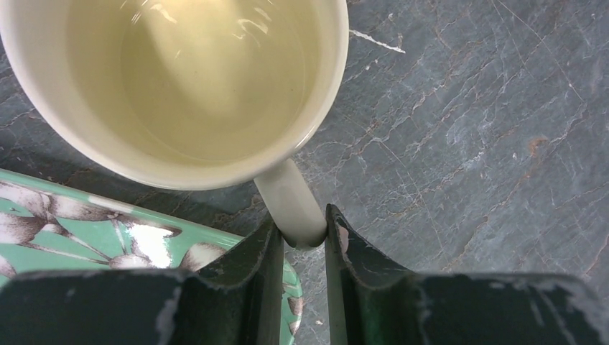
What's the depth to the spot at pixel (559, 238)?
[A] 26.4 centimetres
[B] 12.1 centimetres
Answer: A
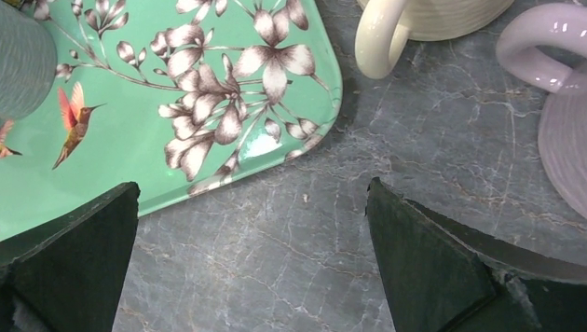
What's the depth to the spot at pixel (408, 160)?
[A] 12.4 centimetres
[B] 24.8 centimetres
Answer: B
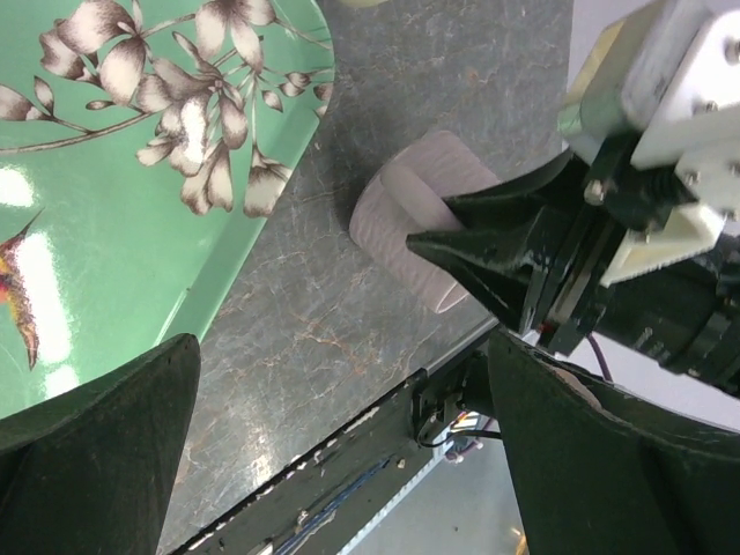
What's the depth to the spot at pixel (250, 27)?
[A] 26.8 centimetres
[B] 12.3 centimetres
Answer: A
